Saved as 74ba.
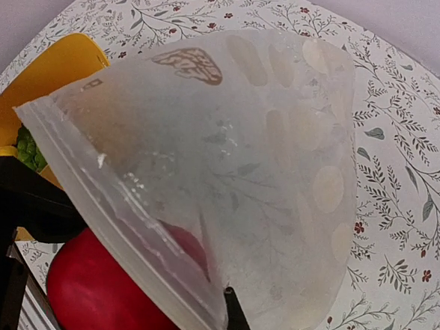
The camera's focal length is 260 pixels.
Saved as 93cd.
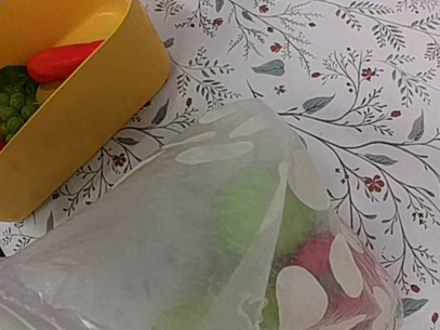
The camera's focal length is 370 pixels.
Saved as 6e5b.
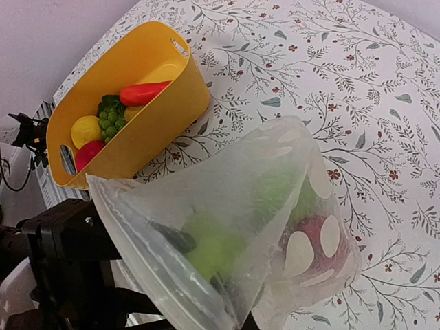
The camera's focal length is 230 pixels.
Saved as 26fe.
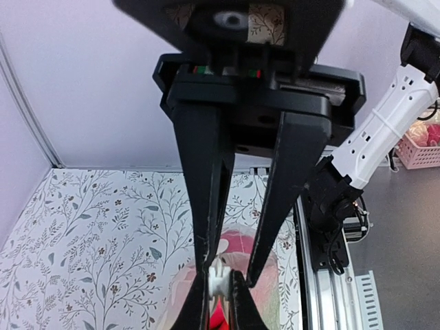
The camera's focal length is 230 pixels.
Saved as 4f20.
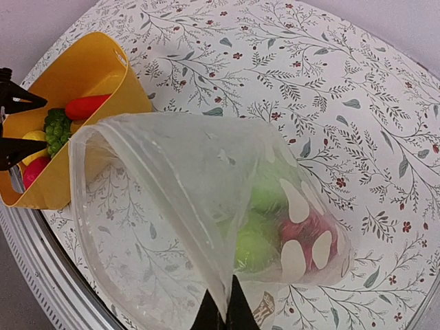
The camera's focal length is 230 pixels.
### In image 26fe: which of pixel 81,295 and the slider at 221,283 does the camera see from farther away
pixel 81,295

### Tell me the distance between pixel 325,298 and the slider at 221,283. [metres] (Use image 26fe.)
0.334 m

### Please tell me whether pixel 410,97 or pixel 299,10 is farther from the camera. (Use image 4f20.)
pixel 299,10

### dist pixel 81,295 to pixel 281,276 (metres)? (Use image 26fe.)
0.368 m

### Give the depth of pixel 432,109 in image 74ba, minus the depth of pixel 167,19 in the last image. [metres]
-0.162 m

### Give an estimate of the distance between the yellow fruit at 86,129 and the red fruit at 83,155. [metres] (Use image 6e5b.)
0.059 m

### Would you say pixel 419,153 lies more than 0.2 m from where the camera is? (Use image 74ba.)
yes

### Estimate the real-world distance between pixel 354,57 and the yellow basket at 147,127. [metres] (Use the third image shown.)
0.364 m

